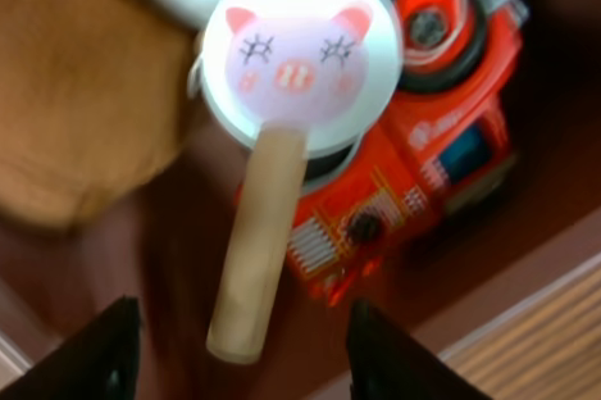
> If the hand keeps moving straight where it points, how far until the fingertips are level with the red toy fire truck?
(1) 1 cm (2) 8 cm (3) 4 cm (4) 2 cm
(3)
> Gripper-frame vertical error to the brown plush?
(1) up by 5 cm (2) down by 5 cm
(1)
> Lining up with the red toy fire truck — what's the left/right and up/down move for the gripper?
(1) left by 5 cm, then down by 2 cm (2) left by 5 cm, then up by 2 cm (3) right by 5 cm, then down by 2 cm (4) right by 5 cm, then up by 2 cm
(4)
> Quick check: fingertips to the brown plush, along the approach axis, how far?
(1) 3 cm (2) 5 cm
(1)
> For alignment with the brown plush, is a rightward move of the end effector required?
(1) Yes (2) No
(2)
